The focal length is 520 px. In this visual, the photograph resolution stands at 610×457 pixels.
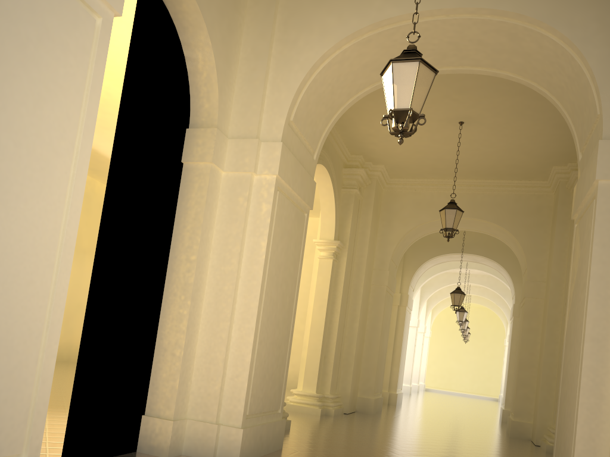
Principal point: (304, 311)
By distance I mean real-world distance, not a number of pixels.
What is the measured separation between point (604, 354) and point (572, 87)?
3.26 meters

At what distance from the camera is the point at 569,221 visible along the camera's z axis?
1236 centimetres

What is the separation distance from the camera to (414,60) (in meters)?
4.31

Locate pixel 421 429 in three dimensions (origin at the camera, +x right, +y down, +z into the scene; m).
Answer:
(2.72, 2.76, 12.17)

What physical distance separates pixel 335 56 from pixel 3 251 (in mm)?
5191

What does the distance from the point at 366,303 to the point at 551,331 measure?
4.64 meters

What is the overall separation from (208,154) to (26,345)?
385 cm

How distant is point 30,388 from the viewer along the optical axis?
325 centimetres

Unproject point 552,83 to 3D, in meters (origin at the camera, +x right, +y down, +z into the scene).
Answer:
(3.12, -2.88, 6.58)

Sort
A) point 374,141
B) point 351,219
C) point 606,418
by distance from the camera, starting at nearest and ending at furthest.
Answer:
point 606,418
point 374,141
point 351,219

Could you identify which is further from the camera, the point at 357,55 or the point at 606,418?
the point at 357,55

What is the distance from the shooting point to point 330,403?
12.7 metres

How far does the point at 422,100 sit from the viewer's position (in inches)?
175

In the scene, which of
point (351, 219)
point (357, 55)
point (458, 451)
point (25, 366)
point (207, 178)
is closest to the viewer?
point (25, 366)

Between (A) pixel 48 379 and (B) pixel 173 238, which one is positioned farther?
(B) pixel 173 238

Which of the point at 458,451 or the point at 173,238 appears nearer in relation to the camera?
the point at 173,238

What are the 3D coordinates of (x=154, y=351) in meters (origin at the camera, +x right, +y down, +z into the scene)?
(-1.82, 0.48, 6.33)

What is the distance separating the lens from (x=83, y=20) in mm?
3357

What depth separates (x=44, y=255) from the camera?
3248mm

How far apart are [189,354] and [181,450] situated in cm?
117

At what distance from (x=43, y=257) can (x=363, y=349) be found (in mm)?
11795

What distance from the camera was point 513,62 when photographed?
22.2 feet

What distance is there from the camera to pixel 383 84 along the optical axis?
4.59m
